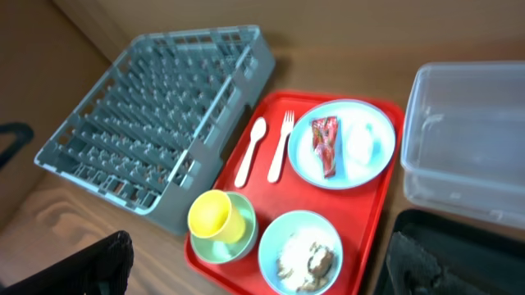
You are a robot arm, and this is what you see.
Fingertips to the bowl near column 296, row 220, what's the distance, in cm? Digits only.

34.7

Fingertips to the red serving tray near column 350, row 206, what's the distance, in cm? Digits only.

36.6

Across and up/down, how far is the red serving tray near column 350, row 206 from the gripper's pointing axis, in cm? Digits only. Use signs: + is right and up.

[14.3, -19.2]

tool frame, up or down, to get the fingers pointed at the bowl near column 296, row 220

down

